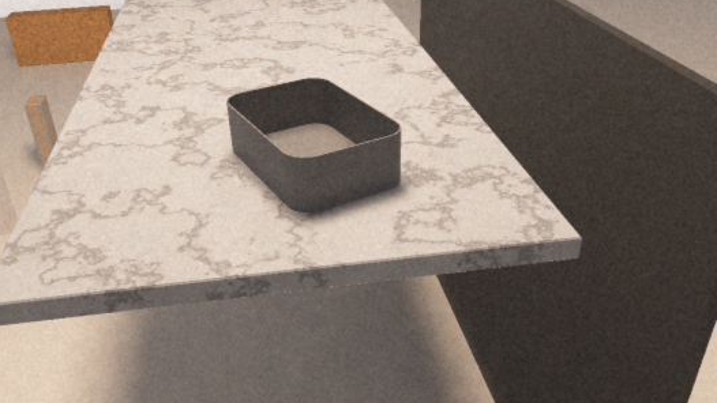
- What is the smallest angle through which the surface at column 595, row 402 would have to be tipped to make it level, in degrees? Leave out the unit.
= 90
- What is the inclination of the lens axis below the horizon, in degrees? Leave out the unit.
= 30
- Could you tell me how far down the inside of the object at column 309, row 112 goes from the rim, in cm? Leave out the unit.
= 7.2
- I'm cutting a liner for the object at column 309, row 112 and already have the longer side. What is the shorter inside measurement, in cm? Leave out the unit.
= 15.6
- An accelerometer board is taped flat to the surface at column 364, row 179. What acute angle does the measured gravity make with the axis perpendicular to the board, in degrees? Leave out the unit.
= 90
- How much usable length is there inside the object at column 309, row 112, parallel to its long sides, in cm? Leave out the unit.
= 23.6
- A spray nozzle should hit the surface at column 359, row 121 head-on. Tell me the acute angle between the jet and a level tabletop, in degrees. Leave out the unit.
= 0
